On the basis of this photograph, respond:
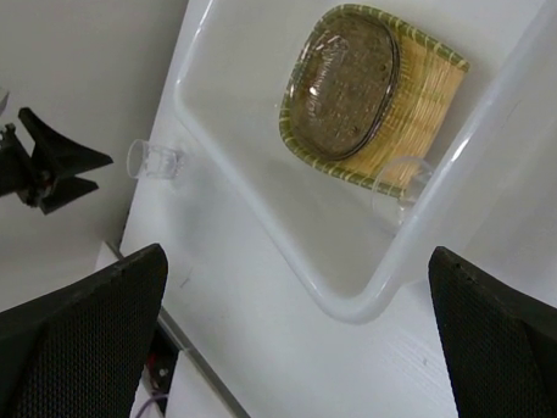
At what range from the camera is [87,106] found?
901 millimetres

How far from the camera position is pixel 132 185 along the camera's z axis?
3.285 ft

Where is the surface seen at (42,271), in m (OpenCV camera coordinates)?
(-0.461, 0.121, 0.972)

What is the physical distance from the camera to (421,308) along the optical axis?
42.2 centimetres

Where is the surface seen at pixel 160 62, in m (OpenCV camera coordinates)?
(-0.229, -0.285, 0.941)

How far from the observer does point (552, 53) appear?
0.243 metres

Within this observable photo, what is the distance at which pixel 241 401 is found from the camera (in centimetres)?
60.8

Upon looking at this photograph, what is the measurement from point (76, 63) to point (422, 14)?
25.58 inches

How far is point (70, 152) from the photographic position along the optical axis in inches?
24.71

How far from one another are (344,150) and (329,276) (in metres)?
0.171

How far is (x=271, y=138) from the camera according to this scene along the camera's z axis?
57.1cm

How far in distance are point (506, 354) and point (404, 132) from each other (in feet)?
1.194

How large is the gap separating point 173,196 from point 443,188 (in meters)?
0.601

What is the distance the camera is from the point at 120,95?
0.924 metres

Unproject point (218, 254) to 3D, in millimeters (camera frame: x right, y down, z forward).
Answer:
(-83, 63, 684)

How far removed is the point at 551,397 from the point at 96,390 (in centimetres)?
8.9

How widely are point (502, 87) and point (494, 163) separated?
14.2cm

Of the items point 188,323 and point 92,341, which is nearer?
point 92,341

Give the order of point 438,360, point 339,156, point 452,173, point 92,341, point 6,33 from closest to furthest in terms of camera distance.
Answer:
point 92,341
point 452,173
point 438,360
point 339,156
point 6,33

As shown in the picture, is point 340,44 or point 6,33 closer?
point 340,44

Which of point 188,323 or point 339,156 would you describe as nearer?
point 339,156

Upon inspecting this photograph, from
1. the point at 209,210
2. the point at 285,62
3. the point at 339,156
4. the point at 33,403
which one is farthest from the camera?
the point at 209,210

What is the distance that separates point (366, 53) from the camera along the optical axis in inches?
18.53
